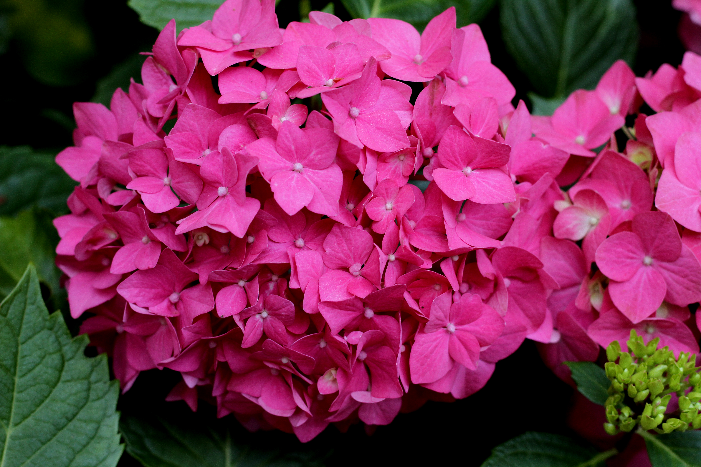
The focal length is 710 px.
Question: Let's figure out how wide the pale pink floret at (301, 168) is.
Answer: 1.5 in.

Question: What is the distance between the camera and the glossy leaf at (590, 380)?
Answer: 12.9 in.

